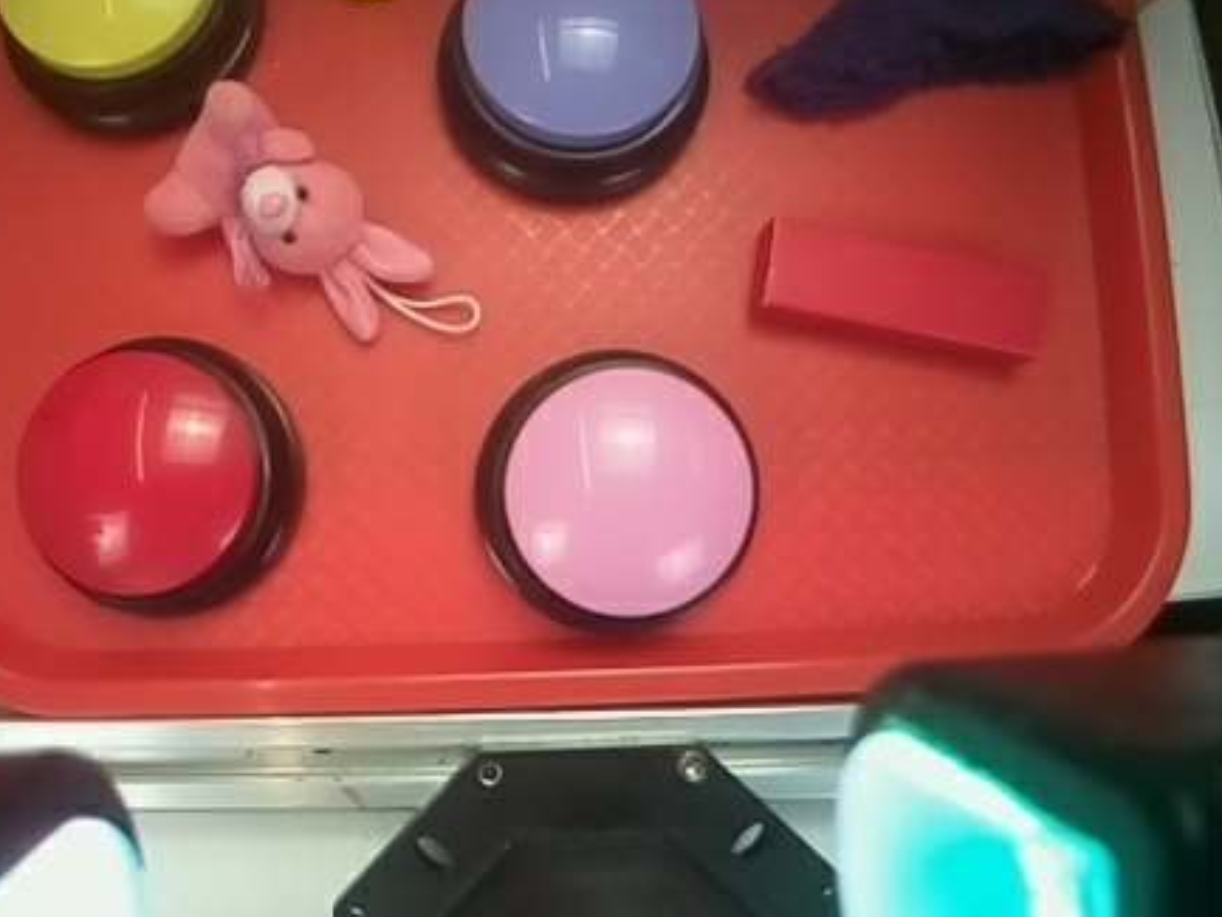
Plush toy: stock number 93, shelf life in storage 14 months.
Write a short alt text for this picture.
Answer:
A red tray holding colourful dome buttons, a pink plush toy, a red block and a dark purple cloth.
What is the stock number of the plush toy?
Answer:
The plush toy's stock number is 93.
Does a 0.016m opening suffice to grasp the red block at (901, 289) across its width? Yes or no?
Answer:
No.
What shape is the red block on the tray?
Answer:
It is a long rectangular block.
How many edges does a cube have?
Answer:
A cube has 12 edges.
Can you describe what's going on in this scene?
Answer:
A red plastic tray sits on a light surface with several round push buttons, a small pink plush animal, a red block and a fuzzy dark cloth on it. Along the bottom of the view are black gripper parts, and the one on the right has a bright teal patch.
